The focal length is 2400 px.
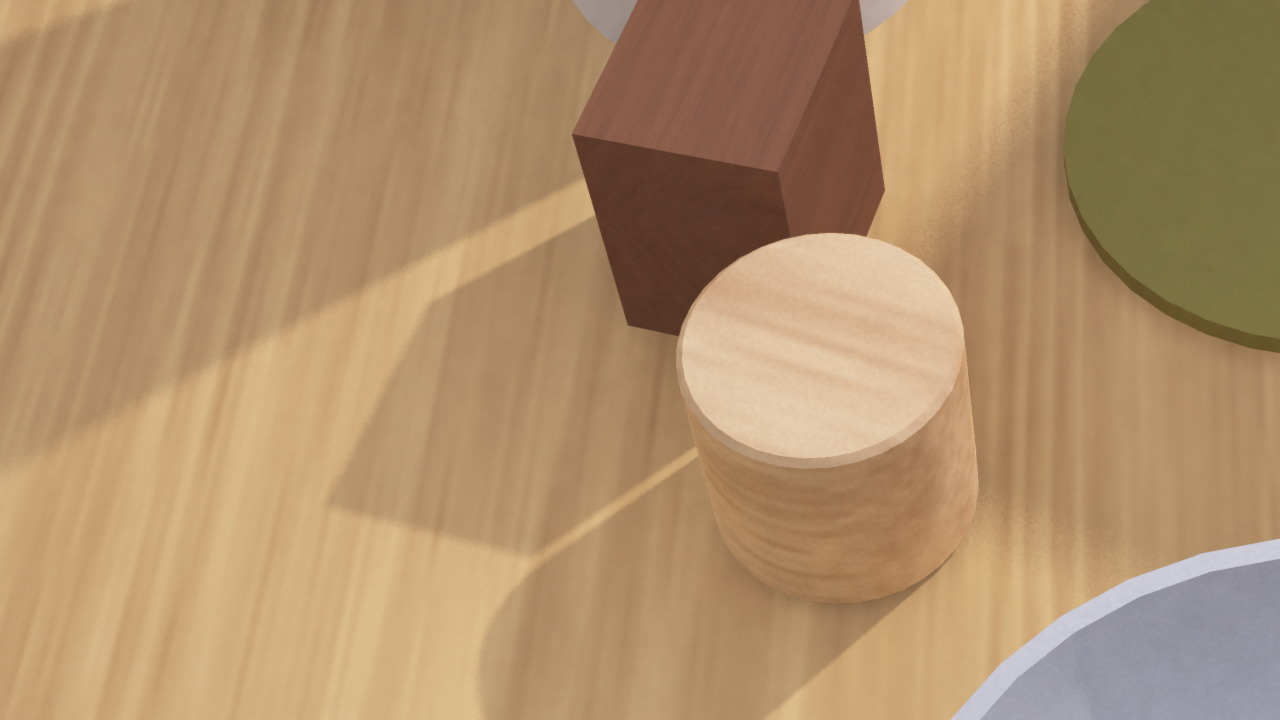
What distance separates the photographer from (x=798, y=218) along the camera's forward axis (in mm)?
377

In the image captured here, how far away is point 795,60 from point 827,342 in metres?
0.05

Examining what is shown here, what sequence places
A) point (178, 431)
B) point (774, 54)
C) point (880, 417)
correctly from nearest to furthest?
point (880, 417) → point (774, 54) → point (178, 431)

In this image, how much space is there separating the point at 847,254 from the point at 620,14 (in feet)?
0.33

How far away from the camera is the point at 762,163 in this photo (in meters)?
0.36

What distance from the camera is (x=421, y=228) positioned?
435 millimetres

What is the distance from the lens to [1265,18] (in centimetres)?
42.5

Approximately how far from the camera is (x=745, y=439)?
347 millimetres

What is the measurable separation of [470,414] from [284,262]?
5.2 centimetres

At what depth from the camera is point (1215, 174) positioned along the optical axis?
1.335 ft

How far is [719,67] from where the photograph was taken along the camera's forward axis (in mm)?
377

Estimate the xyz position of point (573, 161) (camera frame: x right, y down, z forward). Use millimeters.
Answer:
(-12, -36, 438)

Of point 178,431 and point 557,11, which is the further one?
point 557,11

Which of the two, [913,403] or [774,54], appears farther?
[774,54]

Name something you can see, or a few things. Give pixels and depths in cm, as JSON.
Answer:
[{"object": "block", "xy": [726, 141], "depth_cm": 36.8}]

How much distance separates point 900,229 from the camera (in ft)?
1.37

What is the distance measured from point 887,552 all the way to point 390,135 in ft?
0.46

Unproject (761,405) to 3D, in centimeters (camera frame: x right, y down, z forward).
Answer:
(1.8, 0.7, 35.0)
